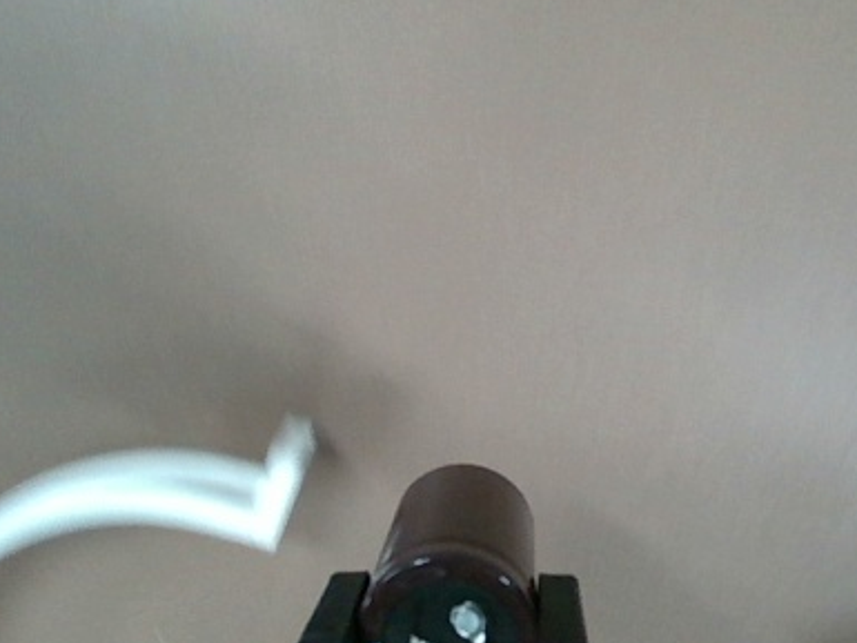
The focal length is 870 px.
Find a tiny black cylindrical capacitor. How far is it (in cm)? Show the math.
Location: (446, 610)
Opposite edges: (368, 594), (533, 594)
Size in pixels = 533 - 368 = 165 px
True size ~ 2.7 cm
Depth = focal length * true size / size in pixels = 870 * 2.7 / 165 = 14.2 cm
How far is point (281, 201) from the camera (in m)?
0.233
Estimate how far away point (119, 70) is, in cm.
22.7
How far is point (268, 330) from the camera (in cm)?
23.7
